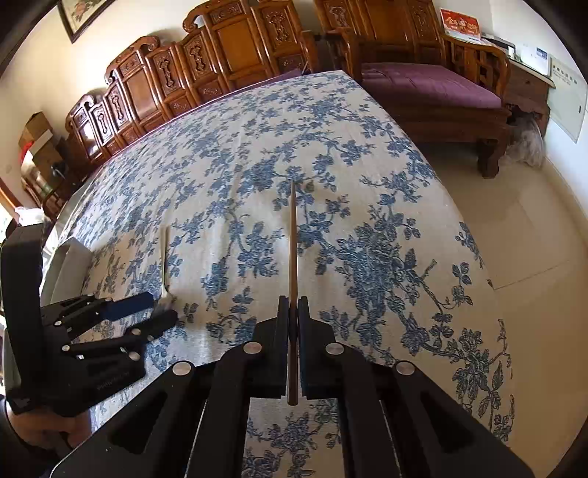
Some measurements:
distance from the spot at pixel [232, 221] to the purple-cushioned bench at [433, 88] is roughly 798 millimetres
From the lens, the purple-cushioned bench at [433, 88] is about 510 millimetres away.
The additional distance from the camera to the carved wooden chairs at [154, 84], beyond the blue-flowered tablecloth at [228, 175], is 650 millimetres.
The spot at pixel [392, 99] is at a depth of 566 millimetres.
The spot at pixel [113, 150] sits 1216 millimetres from the camera.
